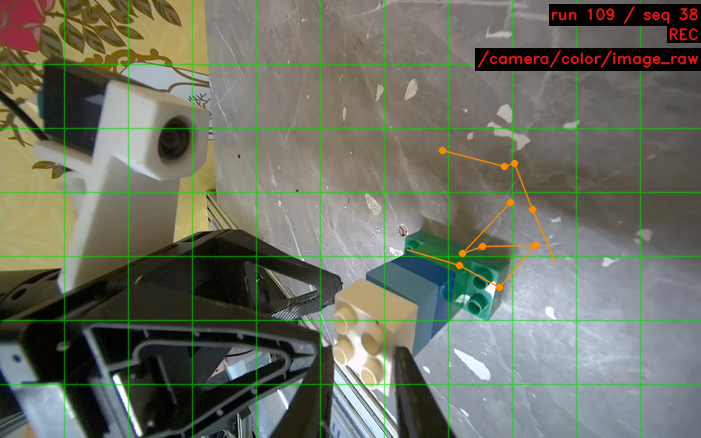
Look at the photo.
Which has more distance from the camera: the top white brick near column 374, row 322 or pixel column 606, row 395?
Pixel column 606, row 395.
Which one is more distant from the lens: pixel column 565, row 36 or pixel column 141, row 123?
Pixel column 565, row 36.
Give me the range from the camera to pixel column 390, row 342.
10 cm.
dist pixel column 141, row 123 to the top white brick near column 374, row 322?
12 cm.
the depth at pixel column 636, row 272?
11 cm.
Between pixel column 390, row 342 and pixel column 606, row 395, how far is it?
13 cm.
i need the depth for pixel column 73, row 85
10 cm.
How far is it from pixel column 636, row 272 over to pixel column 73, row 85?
26 cm.
